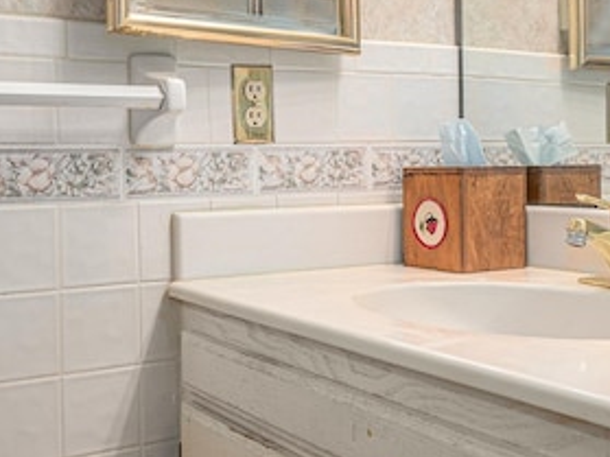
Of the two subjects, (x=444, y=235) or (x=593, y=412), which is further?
(x=444, y=235)

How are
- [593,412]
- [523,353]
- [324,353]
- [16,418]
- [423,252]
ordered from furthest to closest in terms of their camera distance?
[423,252], [16,418], [324,353], [523,353], [593,412]

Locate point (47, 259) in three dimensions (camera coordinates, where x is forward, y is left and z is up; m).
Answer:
(1.07, 0.33, -0.04)

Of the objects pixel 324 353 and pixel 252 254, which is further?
pixel 252 254

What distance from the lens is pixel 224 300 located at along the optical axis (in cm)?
100

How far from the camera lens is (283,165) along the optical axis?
4.11 feet

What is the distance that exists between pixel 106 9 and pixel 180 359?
48 cm

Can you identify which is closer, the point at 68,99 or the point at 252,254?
the point at 68,99

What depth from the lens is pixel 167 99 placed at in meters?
1.07

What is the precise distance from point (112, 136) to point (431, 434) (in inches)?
24.0

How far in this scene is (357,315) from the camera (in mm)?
882

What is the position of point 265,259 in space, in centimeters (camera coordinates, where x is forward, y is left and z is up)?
(121, 6, -4)

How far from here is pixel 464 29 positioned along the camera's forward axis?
4.70 feet

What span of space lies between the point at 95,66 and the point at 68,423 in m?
0.47

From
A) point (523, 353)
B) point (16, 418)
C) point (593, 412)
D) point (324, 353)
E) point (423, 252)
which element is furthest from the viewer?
point (423, 252)

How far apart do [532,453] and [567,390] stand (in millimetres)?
71

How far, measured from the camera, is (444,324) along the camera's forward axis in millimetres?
1112

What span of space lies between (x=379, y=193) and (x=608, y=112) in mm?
363

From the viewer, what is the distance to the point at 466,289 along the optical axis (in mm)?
1125

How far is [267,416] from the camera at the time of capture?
932mm

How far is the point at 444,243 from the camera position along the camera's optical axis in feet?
4.06

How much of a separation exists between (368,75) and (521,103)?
10.1 inches

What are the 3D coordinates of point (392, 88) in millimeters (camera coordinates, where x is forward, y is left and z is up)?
(1364, -141, 228)
